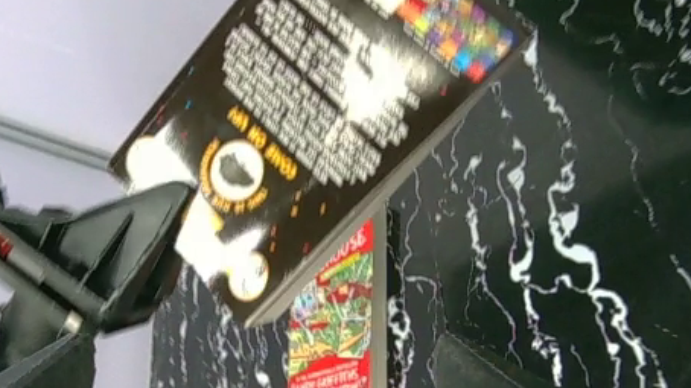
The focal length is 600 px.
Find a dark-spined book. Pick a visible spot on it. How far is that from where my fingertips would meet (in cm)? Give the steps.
Where the fingertips would meet: pixel (262, 350), depth ≈ 14.9 cm
Dark-spined book: pixel (356, 49), depth ≈ 29.8 cm
Ahead = object depth − fingertip depth = 29.8 − 14.9 = 14.9 cm
Right of the fingertips ≈ 4.6 cm
Down from the fingertips ≈ -13.1 cm
Straight-line distance = √(ahead² + right² + down²) = √(14.9² + 4.6² + (-13.1)²) = 20.4 cm
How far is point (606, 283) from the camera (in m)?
0.395
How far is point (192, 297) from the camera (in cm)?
90.6
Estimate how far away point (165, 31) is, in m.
0.889
